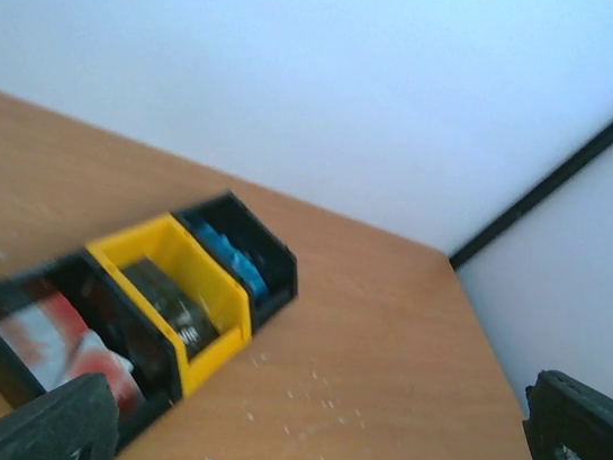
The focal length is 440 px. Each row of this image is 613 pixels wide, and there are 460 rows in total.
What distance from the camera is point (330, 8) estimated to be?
63.2 centimetres

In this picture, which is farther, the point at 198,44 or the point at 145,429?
the point at 198,44

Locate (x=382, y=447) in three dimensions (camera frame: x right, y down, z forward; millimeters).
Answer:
(104, 294, 585)

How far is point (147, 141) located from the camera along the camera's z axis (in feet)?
2.41

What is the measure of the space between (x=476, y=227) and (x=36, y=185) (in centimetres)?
90.7

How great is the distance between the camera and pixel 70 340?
432 mm

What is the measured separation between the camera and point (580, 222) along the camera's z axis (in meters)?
0.90

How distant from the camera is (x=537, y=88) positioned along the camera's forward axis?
794mm

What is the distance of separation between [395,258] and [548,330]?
1.129 feet

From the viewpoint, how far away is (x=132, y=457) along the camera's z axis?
41.2 centimetres

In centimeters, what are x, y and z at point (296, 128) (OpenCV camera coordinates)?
(-1.7, -17.5, 77.0)

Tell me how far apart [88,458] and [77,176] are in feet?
1.95

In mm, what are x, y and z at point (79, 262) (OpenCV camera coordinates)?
(-225, 32, 436)

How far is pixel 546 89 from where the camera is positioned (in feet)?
2.62

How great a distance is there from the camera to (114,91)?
665mm

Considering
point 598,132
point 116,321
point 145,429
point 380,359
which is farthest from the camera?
point 598,132

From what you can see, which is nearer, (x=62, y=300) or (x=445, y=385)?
(x=62, y=300)

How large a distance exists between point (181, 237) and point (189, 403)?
18.9 cm

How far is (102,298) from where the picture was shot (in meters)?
0.44

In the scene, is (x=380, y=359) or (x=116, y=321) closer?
(x=116, y=321)

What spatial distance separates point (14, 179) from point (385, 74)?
556 mm

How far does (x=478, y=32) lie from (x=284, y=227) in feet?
1.48

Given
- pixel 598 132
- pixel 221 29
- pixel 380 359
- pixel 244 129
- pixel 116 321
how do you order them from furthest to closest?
pixel 598 132 > pixel 244 129 > pixel 380 359 > pixel 221 29 > pixel 116 321
